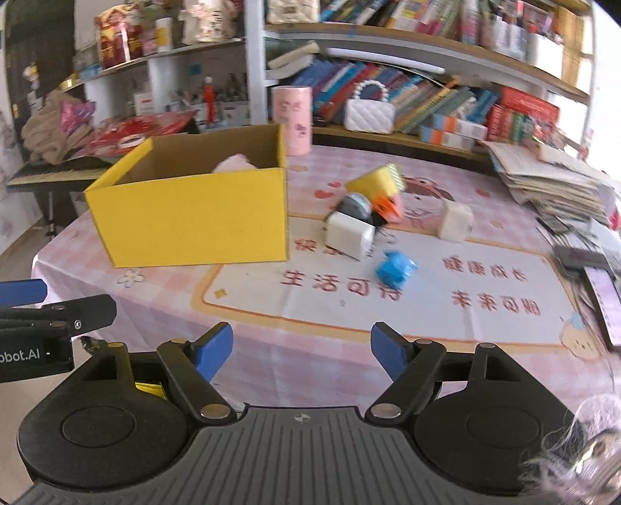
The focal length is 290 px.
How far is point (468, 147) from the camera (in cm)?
62.9
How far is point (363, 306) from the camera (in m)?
0.29
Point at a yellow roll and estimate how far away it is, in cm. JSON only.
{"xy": [378, 182], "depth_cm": 38.5}
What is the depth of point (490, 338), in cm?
25.0
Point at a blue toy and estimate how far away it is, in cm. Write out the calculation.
Position in the image: (395, 269)
Edges: (383, 284), (405, 254)
Apparent size = sqrt((405 - 383)^2 + (284 - 254)^2) = 37 px
Physical size: about 4.2 cm
Depth = focal length * physical size / apparent size = 290 * 4.2 / 37 = 32.9 cm
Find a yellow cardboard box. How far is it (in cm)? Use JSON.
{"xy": [190, 217], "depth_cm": 30.1}
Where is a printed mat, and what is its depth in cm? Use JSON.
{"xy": [388, 295], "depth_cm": 30.4}
